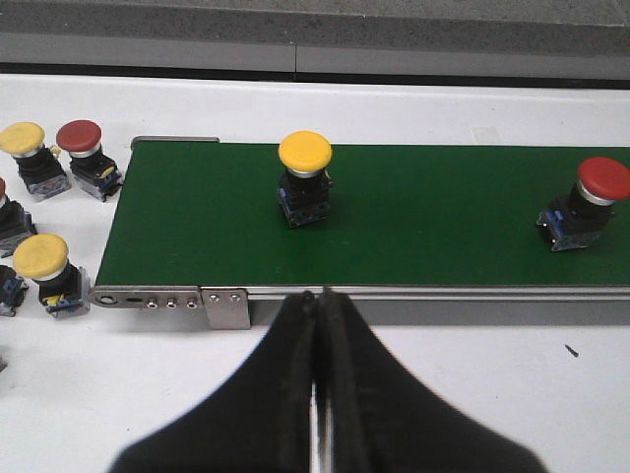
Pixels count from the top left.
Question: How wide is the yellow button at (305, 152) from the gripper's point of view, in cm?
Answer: 3.7 cm

